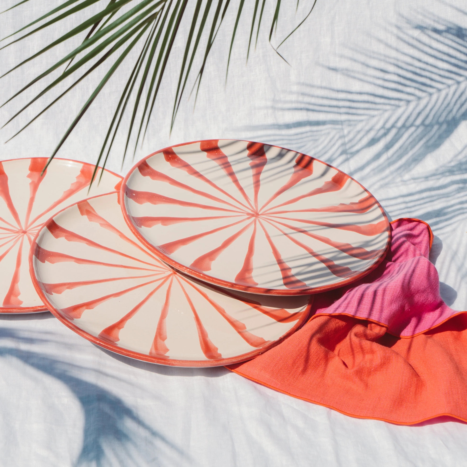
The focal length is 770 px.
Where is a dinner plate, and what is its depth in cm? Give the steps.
Position in the image: (148, 294)
Edges: (31, 248), (274, 344)
Apparent size = sqrt((274 - 31)**2 + (344 - 248)**2) = 261 px
Actual size ~ 24.8 cm
Distance from the camera = focal length * actual size / apparent size = 770 * 24.8 / 261 = 73.2 cm
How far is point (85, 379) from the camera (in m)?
0.695
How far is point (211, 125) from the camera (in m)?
1.088
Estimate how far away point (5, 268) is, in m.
0.772
